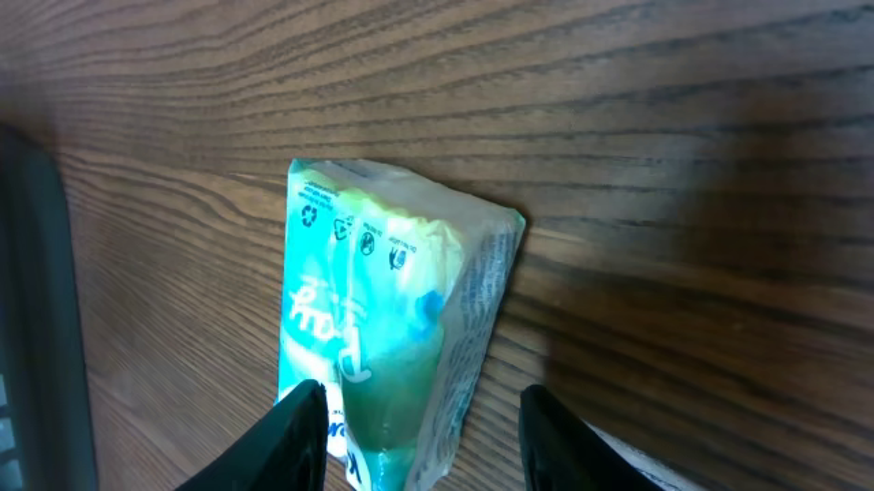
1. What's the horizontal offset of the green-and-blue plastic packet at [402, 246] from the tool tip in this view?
Left 6 millimetres.
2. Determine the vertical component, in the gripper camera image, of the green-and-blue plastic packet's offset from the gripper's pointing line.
Up 36 millimetres.
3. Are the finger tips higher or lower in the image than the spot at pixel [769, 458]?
Higher.
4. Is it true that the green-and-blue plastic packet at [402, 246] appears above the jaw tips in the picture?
Yes.
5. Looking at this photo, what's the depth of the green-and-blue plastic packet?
Roughly 84 millimetres.
